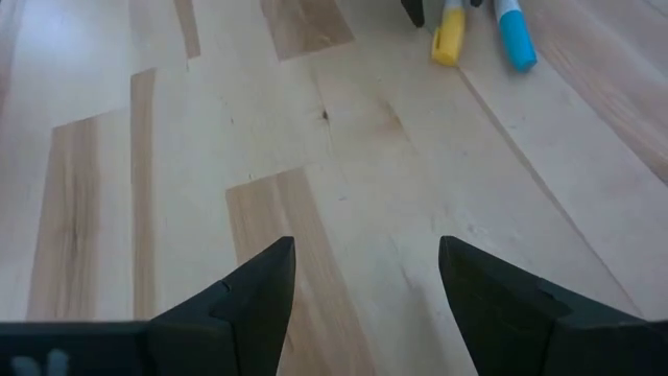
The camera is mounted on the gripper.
camera range to the point at (509, 208): 14.1 centimetres
camera range to the point at (354, 360): 11.8 centimetres
camera range to the point at (39, 62): 21.7 centimetres
